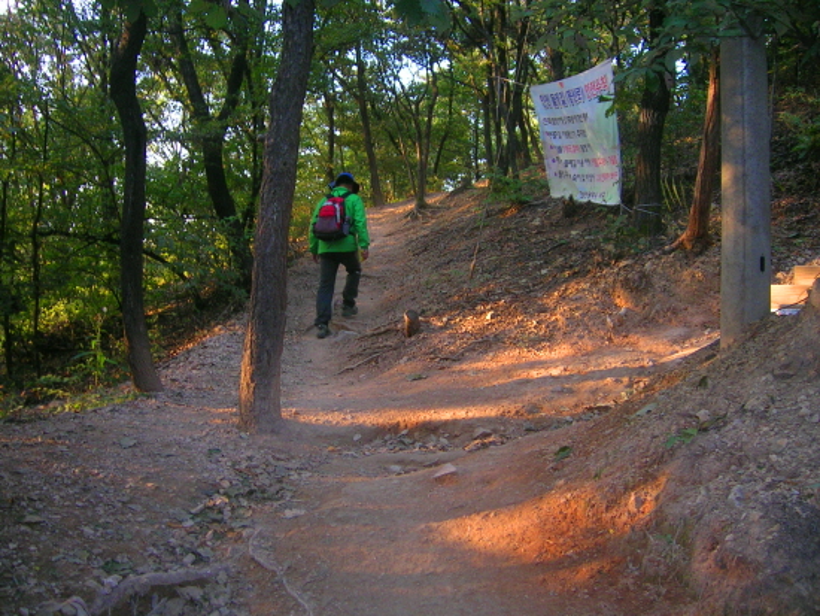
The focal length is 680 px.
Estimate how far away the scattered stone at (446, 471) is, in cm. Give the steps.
Edge pixels: (432, 477), (456, 467)
Real size: about 18.8 cm
Size in the image = sqrt((456 - 432)^2 + (477 - 467)^2) = 26 px
Distance = focal length * real size / size in the image = 680 * 18.8 / 26 = 491.7 cm
